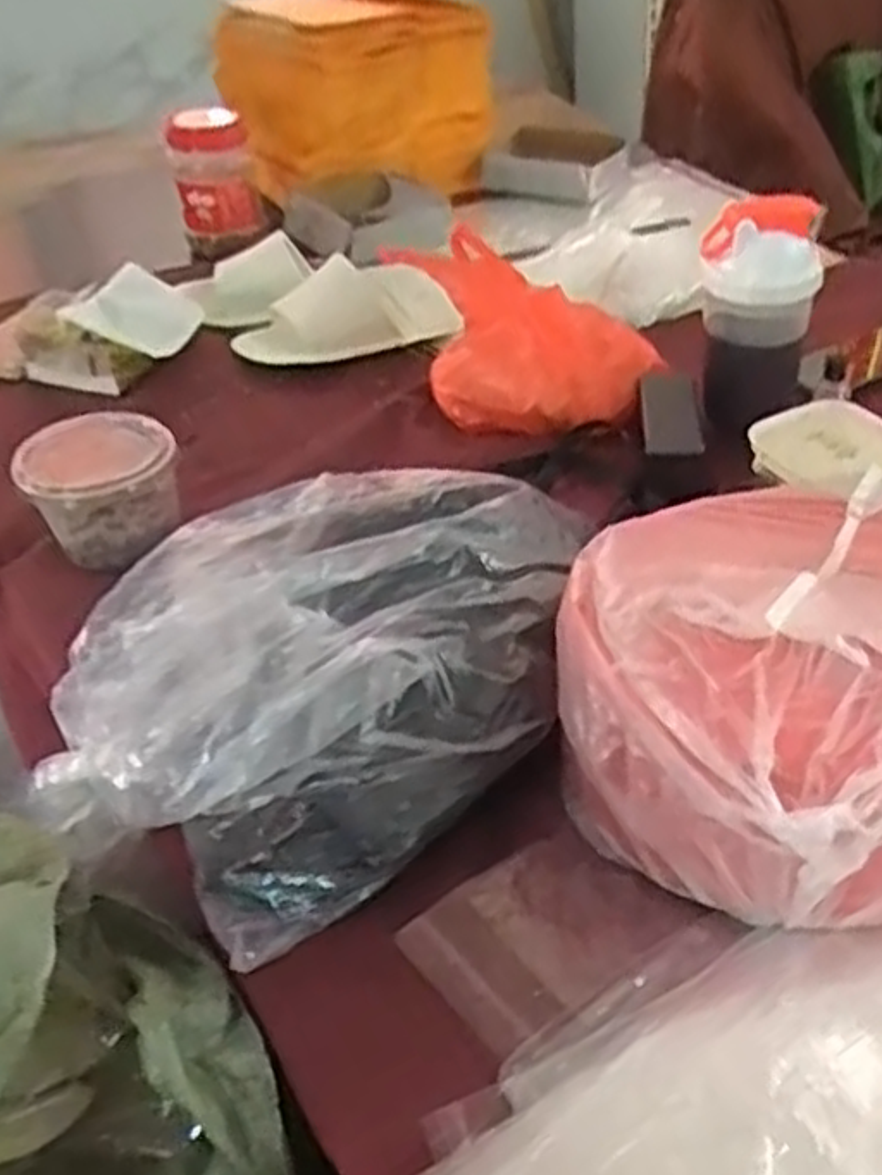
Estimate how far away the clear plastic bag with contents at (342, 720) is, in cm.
66.3
